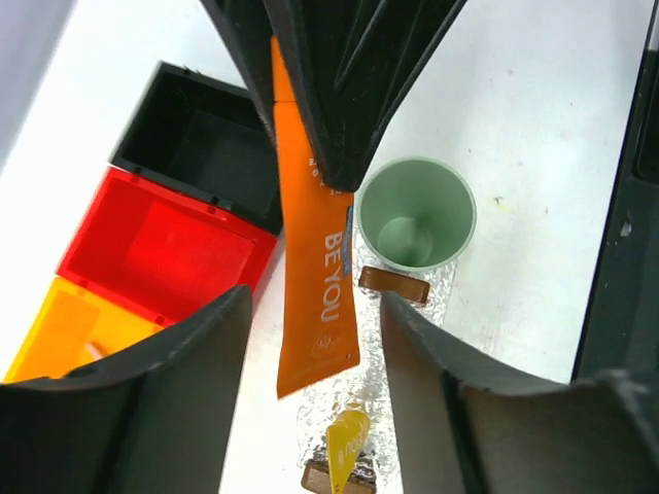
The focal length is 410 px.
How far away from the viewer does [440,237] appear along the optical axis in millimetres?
384

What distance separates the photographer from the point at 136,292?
0.42m

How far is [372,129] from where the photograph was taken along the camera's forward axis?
137mm

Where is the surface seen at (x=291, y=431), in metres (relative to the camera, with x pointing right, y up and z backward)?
(-0.036, -0.184, -0.413)

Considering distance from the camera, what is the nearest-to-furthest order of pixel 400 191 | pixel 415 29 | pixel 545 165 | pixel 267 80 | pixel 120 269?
pixel 415 29
pixel 267 80
pixel 400 191
pixel 545 165
pixel 120 269

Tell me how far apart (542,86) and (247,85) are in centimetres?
40.8

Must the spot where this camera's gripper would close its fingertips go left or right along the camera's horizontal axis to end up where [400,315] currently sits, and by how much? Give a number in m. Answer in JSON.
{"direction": "right", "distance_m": 0.025}

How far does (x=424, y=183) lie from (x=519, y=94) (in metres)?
0.20

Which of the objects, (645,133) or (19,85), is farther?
(19,85)

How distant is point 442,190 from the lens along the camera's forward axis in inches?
13.14

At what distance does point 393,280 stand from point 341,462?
0.476 ft

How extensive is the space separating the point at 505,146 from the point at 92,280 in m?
0.44

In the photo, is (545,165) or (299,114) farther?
(545,165)

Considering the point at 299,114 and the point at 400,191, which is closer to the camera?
the point at 299,114

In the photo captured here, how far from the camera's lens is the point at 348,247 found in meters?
0.17

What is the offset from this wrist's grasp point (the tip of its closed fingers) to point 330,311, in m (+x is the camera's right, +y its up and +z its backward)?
(0.006, -0.009, -0.026)

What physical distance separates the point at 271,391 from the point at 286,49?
1.217ft

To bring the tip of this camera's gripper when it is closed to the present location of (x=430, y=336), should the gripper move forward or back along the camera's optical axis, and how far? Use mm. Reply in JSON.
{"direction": "back", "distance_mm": 52}

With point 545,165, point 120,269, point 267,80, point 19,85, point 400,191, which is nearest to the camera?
point 267,80

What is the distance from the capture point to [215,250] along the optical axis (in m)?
0.45

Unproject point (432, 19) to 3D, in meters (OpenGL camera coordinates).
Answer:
(0.032, 0.072, -0.123)

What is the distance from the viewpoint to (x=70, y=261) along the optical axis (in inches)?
15.41

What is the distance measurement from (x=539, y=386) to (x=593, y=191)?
43.4cm

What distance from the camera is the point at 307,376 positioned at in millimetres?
186

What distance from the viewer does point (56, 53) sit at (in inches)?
21.04

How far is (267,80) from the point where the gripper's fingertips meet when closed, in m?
0.08

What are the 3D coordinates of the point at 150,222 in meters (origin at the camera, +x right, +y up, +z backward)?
(-0.206, 0.034, -0.470)
